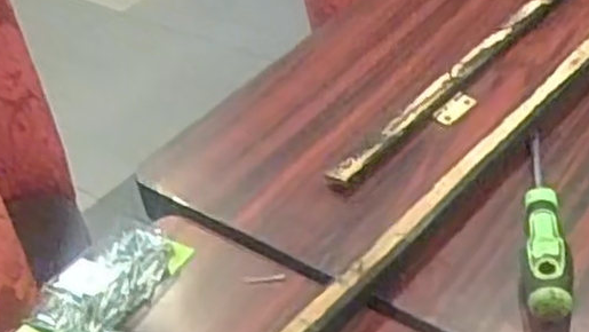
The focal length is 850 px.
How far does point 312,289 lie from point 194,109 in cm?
170.9

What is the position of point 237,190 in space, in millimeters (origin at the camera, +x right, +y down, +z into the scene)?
(-39, 17, 592)

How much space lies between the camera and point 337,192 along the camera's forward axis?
577mm

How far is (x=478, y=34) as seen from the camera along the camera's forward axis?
730mm

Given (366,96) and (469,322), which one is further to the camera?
(366,96)

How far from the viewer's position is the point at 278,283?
53.6 cm

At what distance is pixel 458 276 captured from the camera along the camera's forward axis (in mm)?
510

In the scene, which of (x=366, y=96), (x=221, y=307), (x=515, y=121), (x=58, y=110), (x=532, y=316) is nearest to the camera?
(x=532, y=316)

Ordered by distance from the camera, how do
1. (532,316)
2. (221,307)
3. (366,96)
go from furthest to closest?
(366,96)
(221,307)
(532,316)

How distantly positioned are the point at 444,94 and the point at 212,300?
0.241 meters

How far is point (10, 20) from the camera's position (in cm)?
102.7

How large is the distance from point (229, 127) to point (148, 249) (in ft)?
0.414

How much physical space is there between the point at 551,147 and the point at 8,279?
0.395 m

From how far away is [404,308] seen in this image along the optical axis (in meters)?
0.495

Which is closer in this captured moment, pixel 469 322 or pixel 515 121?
pixel 469 322

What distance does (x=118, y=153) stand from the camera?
2169 millimetres

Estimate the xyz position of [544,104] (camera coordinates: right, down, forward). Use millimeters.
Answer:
(181, -44, 601)

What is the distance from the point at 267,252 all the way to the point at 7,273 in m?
0.195

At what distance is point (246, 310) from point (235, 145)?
5.86 inches

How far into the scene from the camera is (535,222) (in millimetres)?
502

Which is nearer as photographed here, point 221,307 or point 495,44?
point 221,307

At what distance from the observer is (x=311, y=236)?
0.553m

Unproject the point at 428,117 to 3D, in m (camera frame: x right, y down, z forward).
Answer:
(0.099, -0.036, 0.623)
